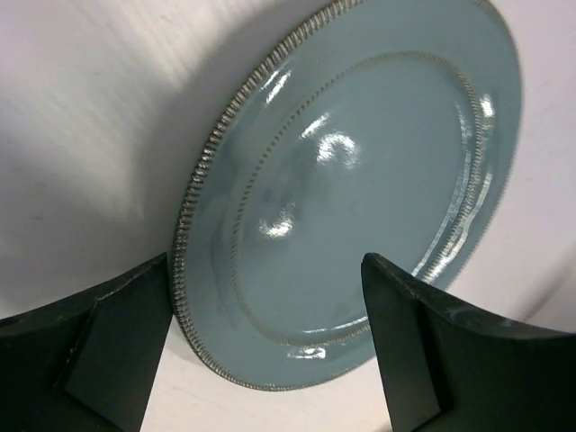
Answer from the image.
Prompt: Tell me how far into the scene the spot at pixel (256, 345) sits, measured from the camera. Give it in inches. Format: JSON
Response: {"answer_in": 7.3}

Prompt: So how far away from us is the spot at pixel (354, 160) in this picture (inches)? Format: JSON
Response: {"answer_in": 6.7}

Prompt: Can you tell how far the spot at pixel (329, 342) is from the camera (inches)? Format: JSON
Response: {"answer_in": 8.8}

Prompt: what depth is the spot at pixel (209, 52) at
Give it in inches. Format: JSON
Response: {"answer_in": 4.6}

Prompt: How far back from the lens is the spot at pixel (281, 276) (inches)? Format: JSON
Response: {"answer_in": 7.0}

